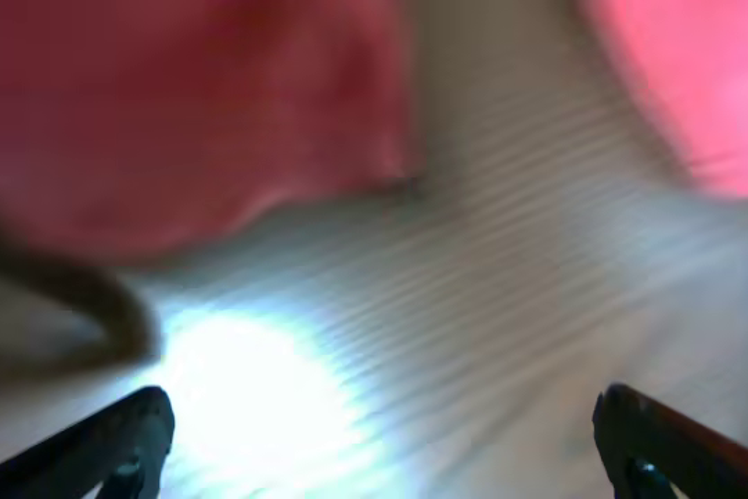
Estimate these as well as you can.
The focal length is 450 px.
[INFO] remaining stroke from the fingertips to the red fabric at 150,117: 0.025 meters
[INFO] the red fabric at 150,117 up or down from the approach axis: up
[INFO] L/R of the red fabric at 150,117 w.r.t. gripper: left
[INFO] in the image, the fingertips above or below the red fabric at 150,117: below
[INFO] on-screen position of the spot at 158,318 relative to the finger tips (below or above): above
